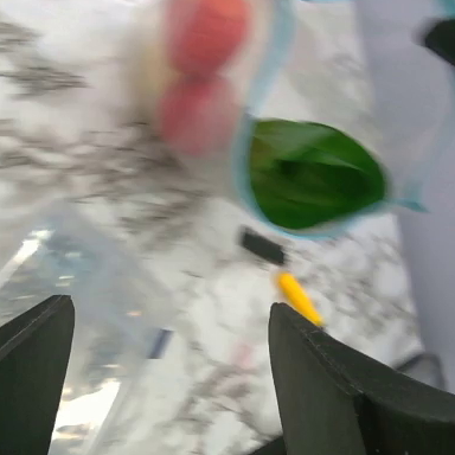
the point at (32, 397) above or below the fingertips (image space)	Below
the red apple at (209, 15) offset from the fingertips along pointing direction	251 mm
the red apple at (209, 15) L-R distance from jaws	Right by 22 mm
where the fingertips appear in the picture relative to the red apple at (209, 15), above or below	Below
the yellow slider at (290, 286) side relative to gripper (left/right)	Right
